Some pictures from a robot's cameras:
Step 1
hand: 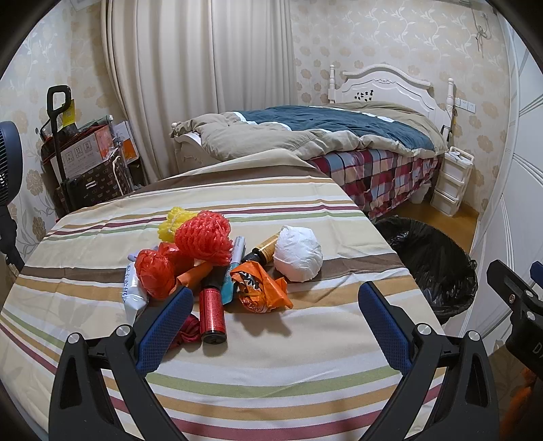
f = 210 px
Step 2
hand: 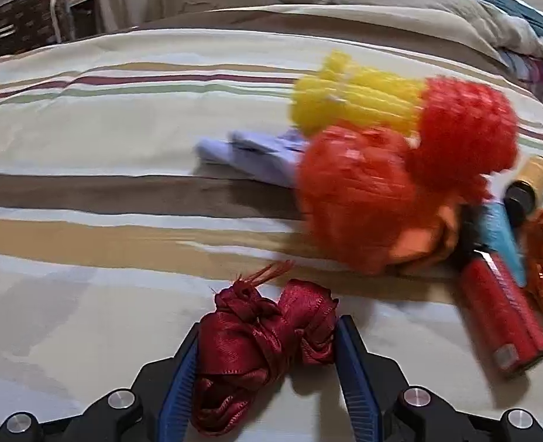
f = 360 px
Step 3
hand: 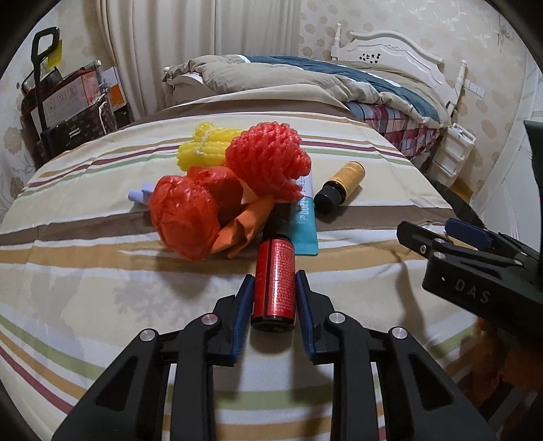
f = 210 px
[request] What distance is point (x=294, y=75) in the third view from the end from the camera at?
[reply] 208.3 centimetres
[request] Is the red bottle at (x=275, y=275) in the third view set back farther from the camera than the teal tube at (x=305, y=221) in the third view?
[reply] No
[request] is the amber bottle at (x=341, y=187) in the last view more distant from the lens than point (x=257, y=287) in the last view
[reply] Yes
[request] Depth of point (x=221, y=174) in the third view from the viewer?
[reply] 13.5 centimetres
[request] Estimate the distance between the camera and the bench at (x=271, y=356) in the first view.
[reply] 15.5 centimetres
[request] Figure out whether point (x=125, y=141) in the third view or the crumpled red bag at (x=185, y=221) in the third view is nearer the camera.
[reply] The crumpled red bag at (x=185, y=221) in the third view
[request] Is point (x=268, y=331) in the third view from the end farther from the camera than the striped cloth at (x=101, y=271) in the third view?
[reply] Yes
